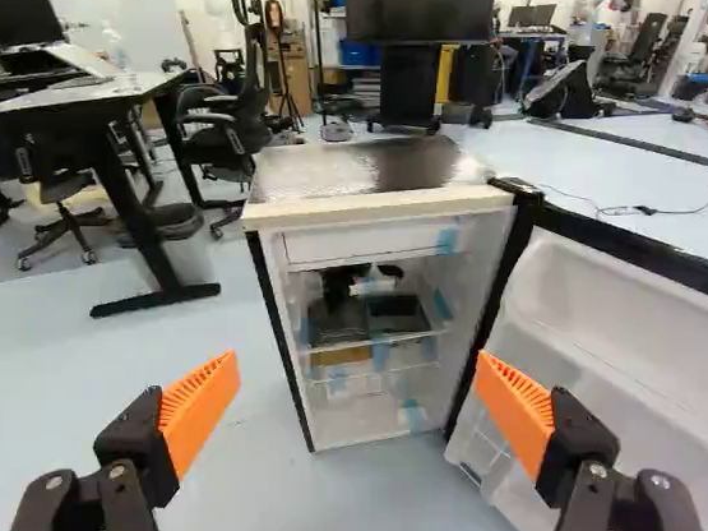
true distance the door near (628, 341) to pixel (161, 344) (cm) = 145
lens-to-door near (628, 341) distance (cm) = 42
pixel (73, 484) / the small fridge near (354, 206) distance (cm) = 42
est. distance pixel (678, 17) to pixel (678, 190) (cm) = 710
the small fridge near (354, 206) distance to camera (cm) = 47
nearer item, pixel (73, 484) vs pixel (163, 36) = pixel (73, 484)
